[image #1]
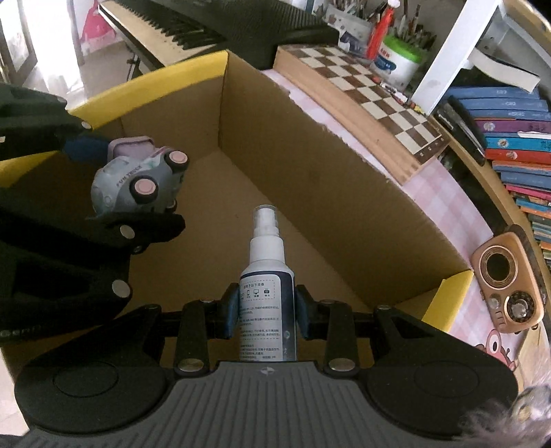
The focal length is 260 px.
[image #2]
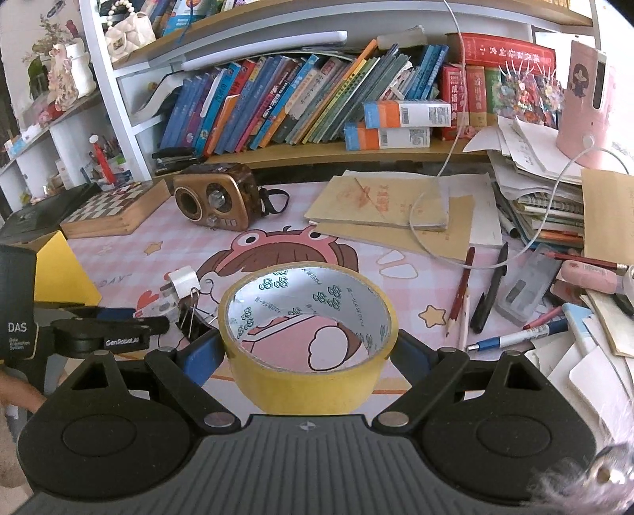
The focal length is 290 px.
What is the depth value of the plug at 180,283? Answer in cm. 26.8 cm
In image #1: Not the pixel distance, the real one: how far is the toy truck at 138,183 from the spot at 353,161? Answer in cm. 12.0 cm
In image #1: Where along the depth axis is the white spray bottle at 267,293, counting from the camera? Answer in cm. 12.1 cm
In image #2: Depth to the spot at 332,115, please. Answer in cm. 49.5 cm
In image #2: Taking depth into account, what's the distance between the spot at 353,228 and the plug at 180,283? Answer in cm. 21.0 cm
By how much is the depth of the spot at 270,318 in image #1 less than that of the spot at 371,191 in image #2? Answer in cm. 29.3 cm
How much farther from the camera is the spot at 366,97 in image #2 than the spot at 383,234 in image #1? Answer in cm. 30.1 cm
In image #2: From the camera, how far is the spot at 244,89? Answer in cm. 49.7 cm
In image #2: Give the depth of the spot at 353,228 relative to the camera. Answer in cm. 35.7 cm
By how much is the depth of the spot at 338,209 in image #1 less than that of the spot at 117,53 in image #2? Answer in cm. 21.6 cm
